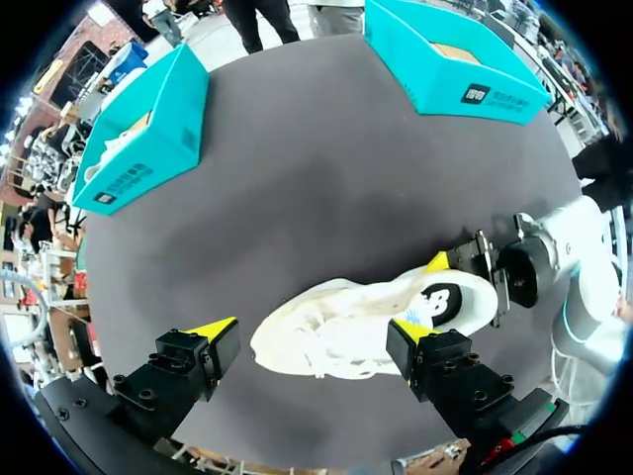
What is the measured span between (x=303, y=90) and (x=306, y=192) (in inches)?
8.55

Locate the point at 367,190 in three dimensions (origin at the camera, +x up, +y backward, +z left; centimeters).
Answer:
(7.3, -28.5, -7.5)

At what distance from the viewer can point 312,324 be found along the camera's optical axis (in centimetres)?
19.7

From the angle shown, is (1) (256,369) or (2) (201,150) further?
(2) (201,150)

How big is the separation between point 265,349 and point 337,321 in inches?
3.79

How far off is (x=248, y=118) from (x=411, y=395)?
55.3cm

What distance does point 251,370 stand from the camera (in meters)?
0.273

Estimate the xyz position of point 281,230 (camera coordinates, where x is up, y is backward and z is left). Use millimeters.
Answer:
(17, -293, 47)

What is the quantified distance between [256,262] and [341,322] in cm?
16.0

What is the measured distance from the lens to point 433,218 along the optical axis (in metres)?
0.269

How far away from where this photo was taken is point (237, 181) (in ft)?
1.022

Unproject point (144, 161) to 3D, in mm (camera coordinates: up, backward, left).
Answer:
(137, -250, 291)

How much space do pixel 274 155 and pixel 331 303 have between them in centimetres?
23.7

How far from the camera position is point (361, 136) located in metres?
0.296

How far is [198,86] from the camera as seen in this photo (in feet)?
1.023

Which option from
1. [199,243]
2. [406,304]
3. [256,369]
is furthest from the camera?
[199,243]

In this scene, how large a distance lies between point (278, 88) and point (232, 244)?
0.313 m

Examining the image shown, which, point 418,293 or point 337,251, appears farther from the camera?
point 337,251

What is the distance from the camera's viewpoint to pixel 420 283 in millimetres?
183

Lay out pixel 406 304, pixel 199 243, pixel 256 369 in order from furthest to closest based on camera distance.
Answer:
pixel 199 243
pixel 256 369
pixel 406 304

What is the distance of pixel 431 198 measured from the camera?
0.272 metres

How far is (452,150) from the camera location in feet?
0.904

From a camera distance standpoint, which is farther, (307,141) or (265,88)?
(265,88)
